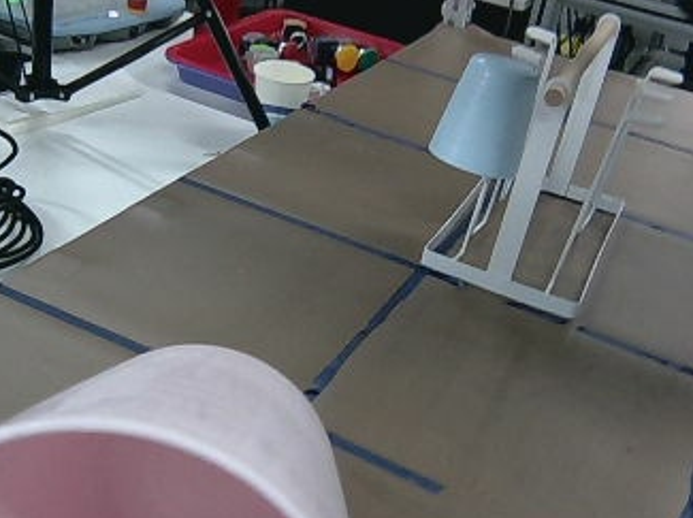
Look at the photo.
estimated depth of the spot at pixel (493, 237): 87 centimetres
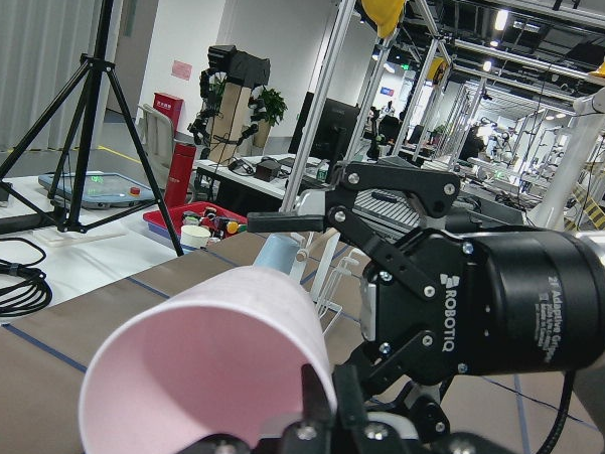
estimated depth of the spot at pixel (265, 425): 17 centimetres
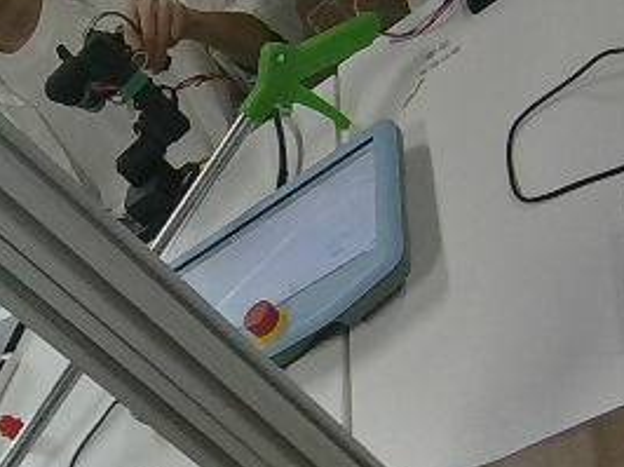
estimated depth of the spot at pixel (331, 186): 100 centimetres
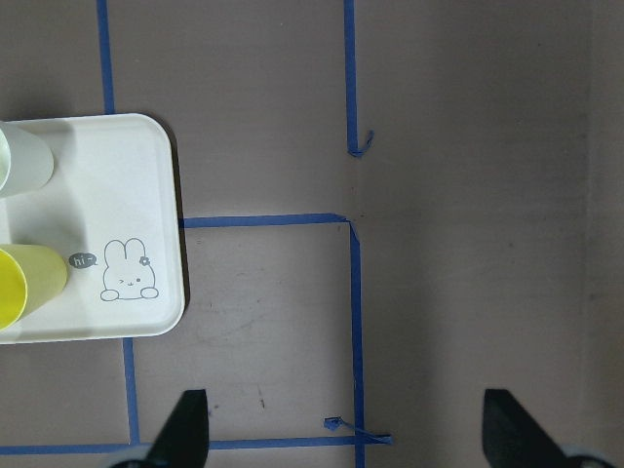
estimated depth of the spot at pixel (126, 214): 46 centimetres
